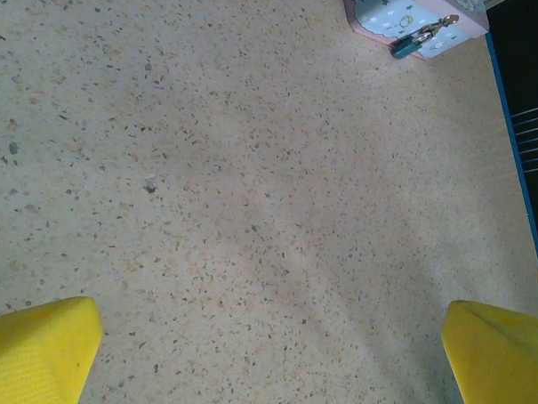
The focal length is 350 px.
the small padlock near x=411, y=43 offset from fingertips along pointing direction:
13.6 in
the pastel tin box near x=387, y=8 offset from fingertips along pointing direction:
11.8 in
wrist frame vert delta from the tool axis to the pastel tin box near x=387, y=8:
3.1 in up
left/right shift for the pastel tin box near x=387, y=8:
4.2 in to the right
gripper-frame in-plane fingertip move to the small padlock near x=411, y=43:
6.0 in to the right and 1.8 in up
